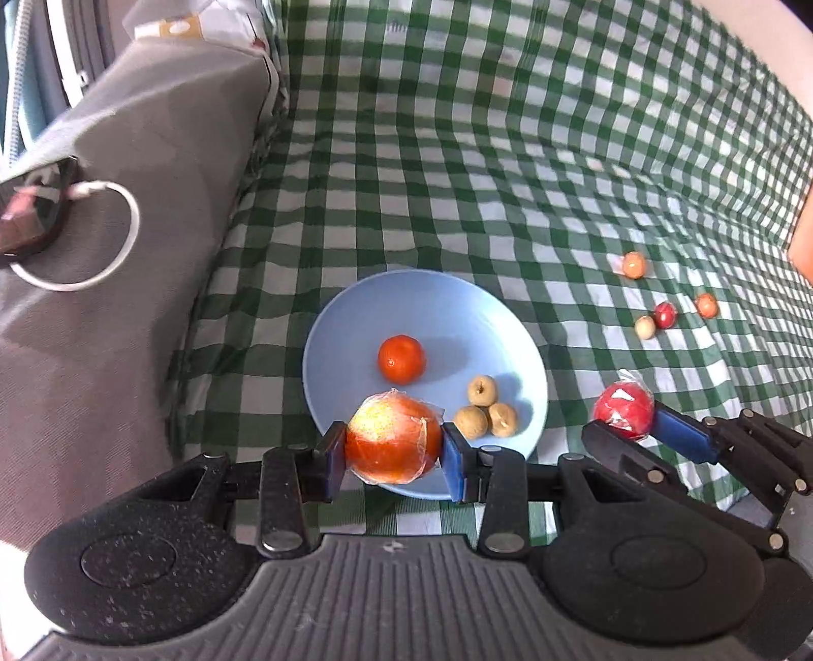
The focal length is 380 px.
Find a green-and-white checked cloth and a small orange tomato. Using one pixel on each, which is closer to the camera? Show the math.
Green-and-white checked cloth: pixel (482, 167), depth ≈ 48.5 cm
Small orange tomato: pixel (401, 358), depth ≈ 28.5 cm
Depths: 28.5 < 48.5
Closer: small orange tomato
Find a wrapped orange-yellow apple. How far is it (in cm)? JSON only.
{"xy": [392, 443], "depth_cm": 12.5}
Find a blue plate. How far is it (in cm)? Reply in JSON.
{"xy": [457, 310], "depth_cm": 33.9}
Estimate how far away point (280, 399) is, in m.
0.278
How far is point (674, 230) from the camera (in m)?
0.514
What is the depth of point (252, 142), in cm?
40.0
